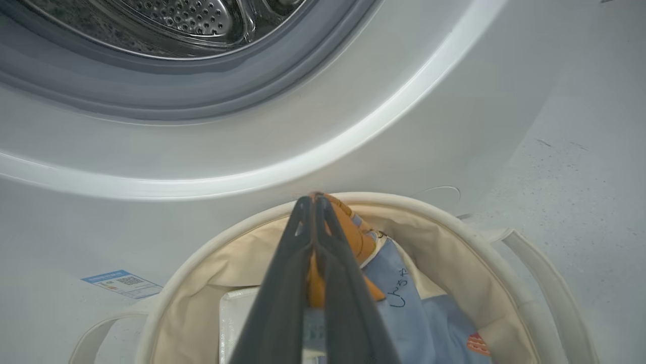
[request] Along the viewing direction, how far away is pixel (98, 73)? Tell me briefly.
[reply] 18.6 cm, roughly.
[request] Along the viewing direction, how far away is pixel (438, 286)? Tell me briefly.
[reply] 25.4 cm, roughly.
[request] Along the viewing direction, how far away is pixel (370, 89)? Tell me briefly.
[reply] 21.6 cm, roughly.
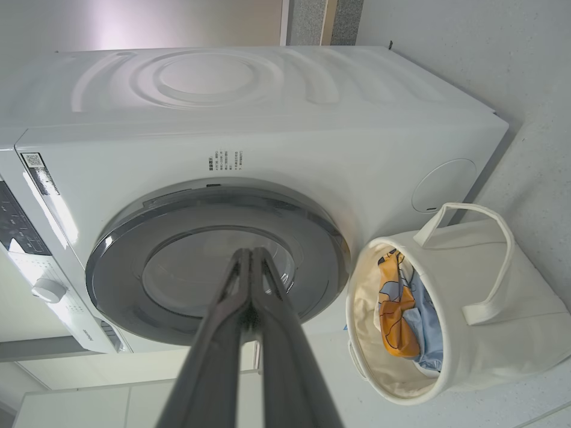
[request] Along the viewing direction, how far away is pixel (490, 345)? Tell me briefly.
[reply] 37.8 cm, roughly.
[request] Along the viewing direction, how far away is pixel (78, 323)? Tell me briefly.
[reply] 61.5 cm, roughly.
[request] Along the viewing direction, how far away is pixel (344, 80)? Tell me briefly.
[reply] 57.2 cm, roughly.
